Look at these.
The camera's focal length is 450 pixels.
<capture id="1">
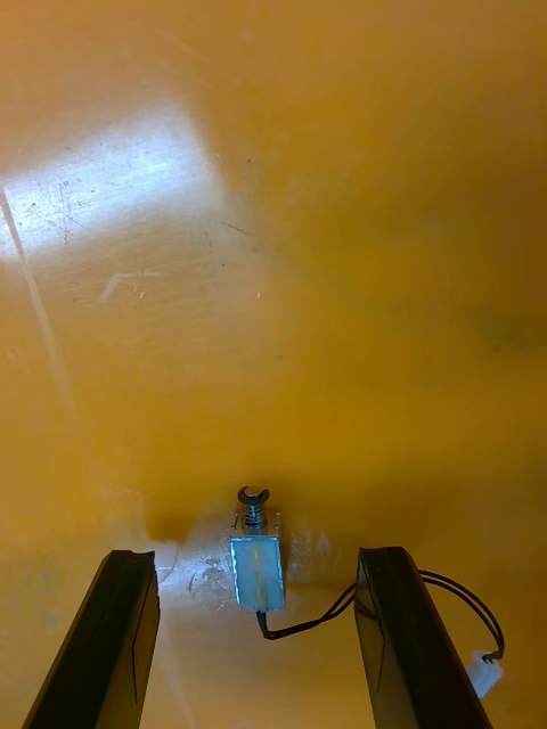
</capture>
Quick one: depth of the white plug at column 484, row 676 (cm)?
11.8 centimetres
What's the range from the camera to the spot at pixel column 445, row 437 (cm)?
10.1 centimetres
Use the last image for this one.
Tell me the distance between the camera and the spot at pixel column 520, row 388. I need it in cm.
9.7 centimetres
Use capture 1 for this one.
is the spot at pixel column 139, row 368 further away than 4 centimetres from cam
Yes
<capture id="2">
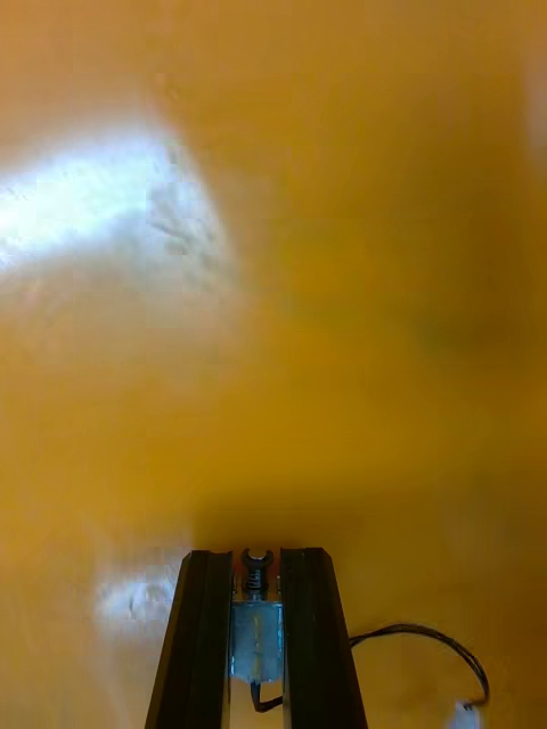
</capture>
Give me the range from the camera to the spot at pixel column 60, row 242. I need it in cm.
9.0 centimetres
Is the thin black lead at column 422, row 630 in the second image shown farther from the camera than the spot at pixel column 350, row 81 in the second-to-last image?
Yes
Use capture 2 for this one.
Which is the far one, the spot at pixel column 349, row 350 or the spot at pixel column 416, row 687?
The spot at pixel column 416, row 687
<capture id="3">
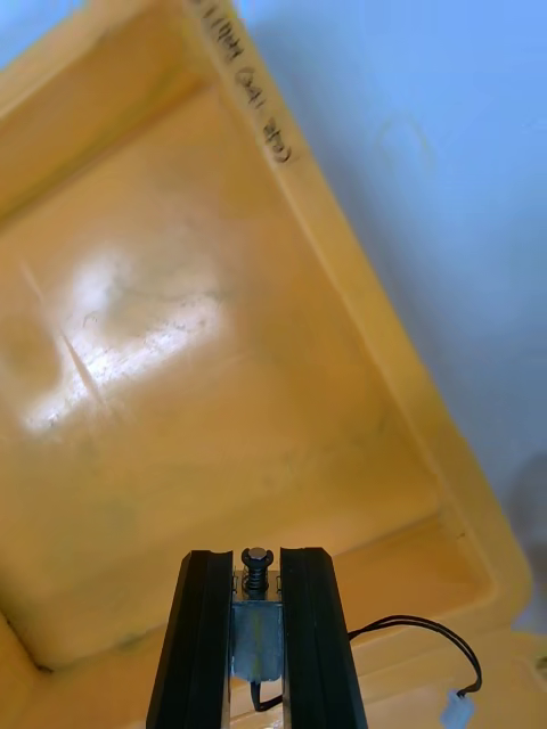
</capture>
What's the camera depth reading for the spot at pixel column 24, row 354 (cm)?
27.3 centimetres
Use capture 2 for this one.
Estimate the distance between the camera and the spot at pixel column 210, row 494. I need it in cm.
10.3 centimetres
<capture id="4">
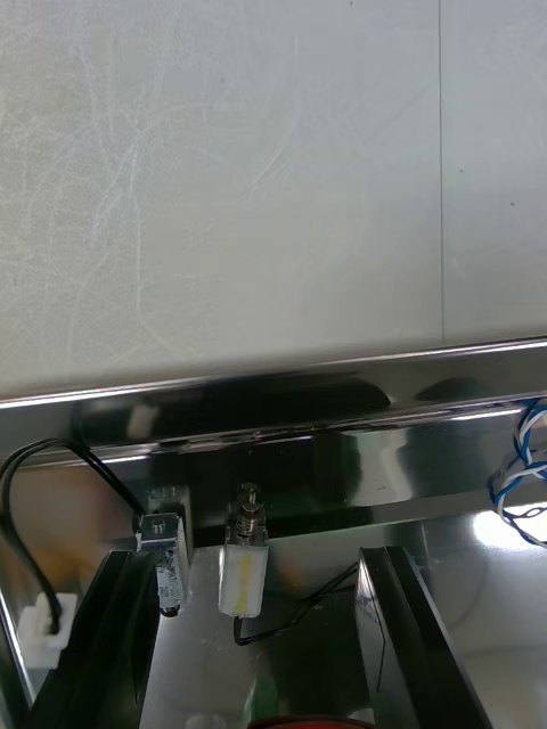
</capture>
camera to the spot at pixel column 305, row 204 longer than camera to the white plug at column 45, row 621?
Yes
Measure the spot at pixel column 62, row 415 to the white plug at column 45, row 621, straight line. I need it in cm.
6.5 centimetres
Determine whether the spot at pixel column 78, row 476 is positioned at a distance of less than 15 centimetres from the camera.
Yes
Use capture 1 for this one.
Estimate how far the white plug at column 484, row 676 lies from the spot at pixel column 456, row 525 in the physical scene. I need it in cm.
4.8 centimetres
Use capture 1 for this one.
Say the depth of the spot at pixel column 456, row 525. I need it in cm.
10.7 centimetres
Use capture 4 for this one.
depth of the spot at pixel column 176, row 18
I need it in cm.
9.4 centimetres
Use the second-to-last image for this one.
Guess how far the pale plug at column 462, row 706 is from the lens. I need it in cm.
20.2 centimetres
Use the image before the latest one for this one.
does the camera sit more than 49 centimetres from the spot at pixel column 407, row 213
No
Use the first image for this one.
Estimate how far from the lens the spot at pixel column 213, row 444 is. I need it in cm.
10.5 centimetres
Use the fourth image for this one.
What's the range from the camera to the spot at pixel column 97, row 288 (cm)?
10.7 centimetres
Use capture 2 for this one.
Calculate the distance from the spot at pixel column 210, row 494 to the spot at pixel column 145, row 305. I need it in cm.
4.5 centimetres
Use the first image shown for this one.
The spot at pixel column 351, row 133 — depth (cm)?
8.6 centimetres
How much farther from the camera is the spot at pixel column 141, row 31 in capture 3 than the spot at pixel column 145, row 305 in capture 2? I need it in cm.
8.8 centimetres
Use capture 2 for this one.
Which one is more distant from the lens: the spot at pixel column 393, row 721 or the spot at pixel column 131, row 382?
The spot at pixel column 393, row 721
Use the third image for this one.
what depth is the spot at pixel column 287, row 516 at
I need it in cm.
26.7 centimetres
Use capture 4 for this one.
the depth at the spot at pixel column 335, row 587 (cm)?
13.1 centimetres
